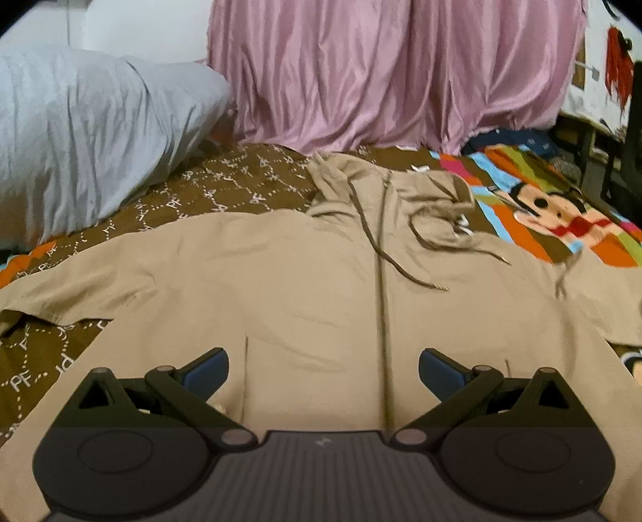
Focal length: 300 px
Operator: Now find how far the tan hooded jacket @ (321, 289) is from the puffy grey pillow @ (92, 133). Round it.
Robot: ~59 cm
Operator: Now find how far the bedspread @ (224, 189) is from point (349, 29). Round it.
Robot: ~74 cm
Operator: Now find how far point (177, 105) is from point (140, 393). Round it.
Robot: ~78 cm
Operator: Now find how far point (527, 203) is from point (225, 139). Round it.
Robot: ~114 cm
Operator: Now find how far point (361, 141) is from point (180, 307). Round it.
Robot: ~84 cm
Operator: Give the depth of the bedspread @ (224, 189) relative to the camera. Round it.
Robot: Around 57 cm.
